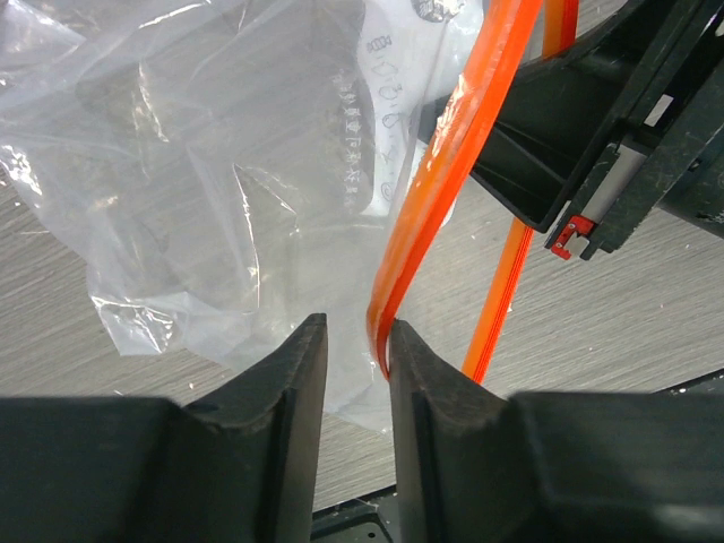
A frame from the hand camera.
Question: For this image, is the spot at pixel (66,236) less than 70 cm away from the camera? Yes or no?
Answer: yes

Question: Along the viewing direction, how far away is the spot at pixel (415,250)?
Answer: 12 cm

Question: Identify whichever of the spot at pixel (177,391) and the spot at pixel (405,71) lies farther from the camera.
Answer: the spot at pixel (177,391)

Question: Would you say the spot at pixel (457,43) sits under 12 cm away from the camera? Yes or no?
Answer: no

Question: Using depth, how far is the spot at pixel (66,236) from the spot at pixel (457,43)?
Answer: 27 cm

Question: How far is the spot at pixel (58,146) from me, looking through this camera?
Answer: 27 cm

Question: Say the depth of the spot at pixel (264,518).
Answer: 7 cm

